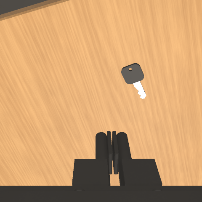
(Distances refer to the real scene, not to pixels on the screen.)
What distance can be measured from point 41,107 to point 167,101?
16.0cm

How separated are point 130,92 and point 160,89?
0.035 meters

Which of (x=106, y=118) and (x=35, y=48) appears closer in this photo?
(x=35, y=48)

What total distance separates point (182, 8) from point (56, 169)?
0.935ft

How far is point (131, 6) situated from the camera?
26.3 cm

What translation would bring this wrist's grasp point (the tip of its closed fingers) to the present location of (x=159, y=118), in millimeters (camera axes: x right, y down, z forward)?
(66, -3, 168)

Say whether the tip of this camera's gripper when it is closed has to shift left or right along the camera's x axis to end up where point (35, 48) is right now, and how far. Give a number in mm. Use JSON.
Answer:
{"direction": "left", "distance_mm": 80}

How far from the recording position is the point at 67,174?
0.411 m

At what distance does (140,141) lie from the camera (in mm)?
358

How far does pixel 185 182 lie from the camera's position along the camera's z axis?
393mm

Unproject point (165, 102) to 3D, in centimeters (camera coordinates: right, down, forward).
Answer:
(7.6, 0.2, 32.0)

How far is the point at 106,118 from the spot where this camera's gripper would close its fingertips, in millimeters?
176

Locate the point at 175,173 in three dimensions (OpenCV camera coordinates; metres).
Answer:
(0.106, 0.103, 0.384)

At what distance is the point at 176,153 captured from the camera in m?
0.364

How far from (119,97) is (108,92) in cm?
1.5

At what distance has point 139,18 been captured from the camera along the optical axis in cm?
26.8

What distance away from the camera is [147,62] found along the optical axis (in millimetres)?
294

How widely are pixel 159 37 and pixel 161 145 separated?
0.494 ft

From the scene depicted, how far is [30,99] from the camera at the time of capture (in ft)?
1.113

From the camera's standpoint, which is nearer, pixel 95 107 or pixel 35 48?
pixel 35 48

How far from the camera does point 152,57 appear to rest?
0.290 meters

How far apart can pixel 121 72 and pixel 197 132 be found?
127mm

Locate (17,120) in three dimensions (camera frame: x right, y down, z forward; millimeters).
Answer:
(-114, 26, 361)
